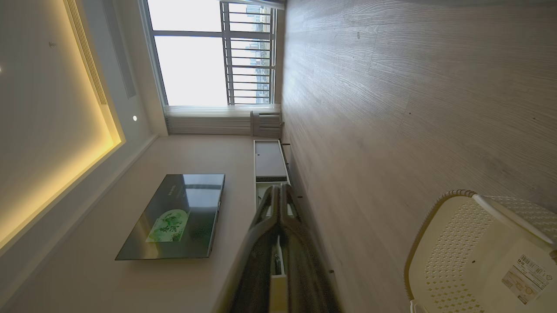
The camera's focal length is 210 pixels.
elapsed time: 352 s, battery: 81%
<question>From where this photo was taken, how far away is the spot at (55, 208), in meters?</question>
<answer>Around 2.06m.</answer>
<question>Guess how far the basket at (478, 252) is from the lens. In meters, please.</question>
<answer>Close to 0.41m.</answer>
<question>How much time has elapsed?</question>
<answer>352 seconds have elapsed.</answer>
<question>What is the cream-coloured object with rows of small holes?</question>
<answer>A plastic basket</answer>
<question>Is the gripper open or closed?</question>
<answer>It looks closed</answer>
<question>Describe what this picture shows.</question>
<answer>A sideways view of a living room with a wooden floor, a wall-mounted television, a large window, a pale plastic basket and a dark gripper at the edge.</answer>
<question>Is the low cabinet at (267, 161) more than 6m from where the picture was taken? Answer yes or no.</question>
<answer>No.</answer>
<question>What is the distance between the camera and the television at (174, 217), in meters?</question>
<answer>2.05m or so.</answer>
